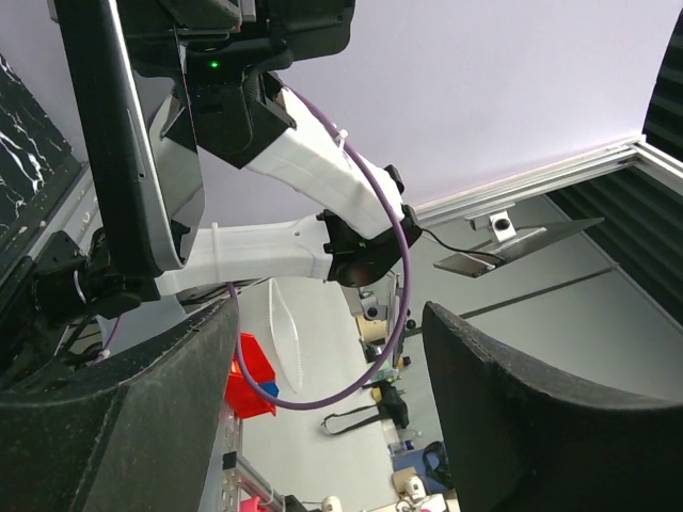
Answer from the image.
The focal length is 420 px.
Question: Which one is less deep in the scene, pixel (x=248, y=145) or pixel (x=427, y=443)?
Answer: pixel (x=248, y=145)

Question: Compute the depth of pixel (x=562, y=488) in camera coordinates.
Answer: about 0.06 m

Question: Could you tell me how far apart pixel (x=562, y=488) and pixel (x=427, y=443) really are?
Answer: about 2.50 m

